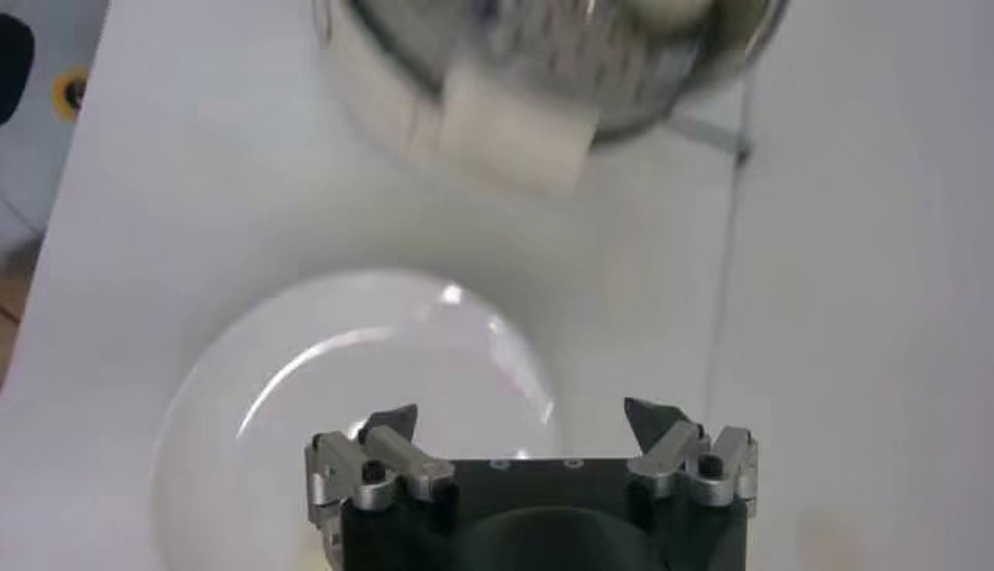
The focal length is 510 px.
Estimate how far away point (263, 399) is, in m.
0.39
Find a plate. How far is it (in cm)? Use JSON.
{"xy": [370, 342], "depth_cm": 41.3}
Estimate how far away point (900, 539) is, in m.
0.37
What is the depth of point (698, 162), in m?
0.55
